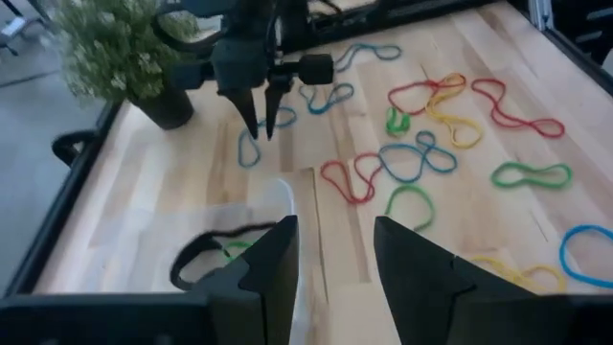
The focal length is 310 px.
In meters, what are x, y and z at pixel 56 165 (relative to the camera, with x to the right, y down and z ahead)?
(-1.600, -0.063, 1.946)

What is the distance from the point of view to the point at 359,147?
0.40 meters

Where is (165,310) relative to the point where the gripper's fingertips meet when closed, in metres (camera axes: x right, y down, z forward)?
(-0.026, -0.004, -0.075)

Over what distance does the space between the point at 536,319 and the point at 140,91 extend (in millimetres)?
445

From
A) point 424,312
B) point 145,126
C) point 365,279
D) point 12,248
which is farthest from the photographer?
point 12,248

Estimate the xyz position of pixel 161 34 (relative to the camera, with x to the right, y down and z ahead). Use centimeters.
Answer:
(-18.2, -17.4, 37.8)

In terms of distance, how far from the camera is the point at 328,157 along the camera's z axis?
40.1 centimetres

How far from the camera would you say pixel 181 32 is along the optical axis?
0.41 m

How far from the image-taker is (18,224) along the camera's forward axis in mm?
1695

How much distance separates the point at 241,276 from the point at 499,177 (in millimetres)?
345

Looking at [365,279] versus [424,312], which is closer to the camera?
[424,312]

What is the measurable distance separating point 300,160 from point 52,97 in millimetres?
3009

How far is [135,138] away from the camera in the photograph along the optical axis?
520 mm

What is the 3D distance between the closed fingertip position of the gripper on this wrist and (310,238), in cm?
23.4

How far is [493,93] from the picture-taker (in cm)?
40.4

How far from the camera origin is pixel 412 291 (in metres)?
0.08

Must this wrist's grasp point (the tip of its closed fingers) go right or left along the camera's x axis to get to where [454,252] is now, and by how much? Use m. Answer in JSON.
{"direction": "right", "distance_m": 0.129}

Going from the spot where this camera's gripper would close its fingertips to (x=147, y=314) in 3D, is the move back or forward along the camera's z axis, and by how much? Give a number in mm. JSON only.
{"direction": "back", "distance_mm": 75}

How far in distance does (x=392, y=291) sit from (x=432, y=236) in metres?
0.24

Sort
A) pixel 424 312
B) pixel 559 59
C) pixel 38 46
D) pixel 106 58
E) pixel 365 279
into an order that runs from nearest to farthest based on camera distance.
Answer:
pixel 424 312
pixel 365 279
pixel 106 58
pixel 559 59
pixel 38 46

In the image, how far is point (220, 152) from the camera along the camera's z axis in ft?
1.49

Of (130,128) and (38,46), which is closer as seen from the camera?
(130,128)

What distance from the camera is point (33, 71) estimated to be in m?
2.87

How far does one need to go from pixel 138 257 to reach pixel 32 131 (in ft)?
8.68

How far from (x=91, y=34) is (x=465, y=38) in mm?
515

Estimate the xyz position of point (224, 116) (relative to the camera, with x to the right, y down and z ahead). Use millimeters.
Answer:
(-137, -95, 501)
